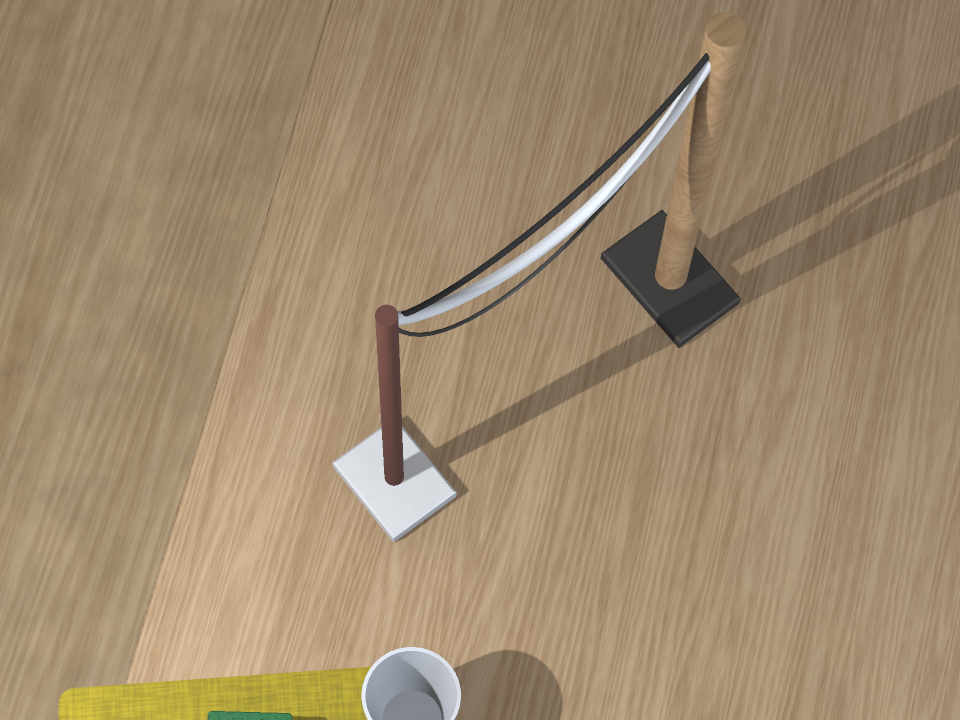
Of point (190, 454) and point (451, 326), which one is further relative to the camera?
point (190, 454)

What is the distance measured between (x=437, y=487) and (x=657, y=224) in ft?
0.988

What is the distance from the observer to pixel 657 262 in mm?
2059

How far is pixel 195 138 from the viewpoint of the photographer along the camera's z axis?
3025 mm

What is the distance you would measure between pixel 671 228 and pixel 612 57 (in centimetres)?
26.1

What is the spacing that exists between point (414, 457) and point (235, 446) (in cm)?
14.9

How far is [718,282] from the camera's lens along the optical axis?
6.829 ft

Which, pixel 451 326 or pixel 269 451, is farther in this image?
pixel 269 451

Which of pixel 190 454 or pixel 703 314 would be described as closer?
pixel 703 314

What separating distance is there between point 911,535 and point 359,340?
484 mm

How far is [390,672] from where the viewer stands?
6.274 ft

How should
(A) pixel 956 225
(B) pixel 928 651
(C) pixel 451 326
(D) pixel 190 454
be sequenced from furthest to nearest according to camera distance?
(D) pixel 190 454 > (A) pixel 956 225 > (B) pixel 928 651 > (C) pixel 451 326

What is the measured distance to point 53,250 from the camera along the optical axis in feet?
9.733

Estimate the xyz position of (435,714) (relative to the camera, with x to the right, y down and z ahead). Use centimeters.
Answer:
(-3.5, 28.0, 195.1)

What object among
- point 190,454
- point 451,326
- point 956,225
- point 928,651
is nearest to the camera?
point 451,326

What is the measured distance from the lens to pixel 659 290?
207.8 cm

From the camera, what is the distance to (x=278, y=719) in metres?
1.912

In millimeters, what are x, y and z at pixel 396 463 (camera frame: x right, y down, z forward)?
(-66, 82, 1960)

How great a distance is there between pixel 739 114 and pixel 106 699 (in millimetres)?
740

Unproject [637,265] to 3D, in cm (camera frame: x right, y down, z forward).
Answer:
(13.3, -8.0, 208.6)

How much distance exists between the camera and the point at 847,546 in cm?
201.3

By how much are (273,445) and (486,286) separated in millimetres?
337

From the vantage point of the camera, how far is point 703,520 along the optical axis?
6.625 feet
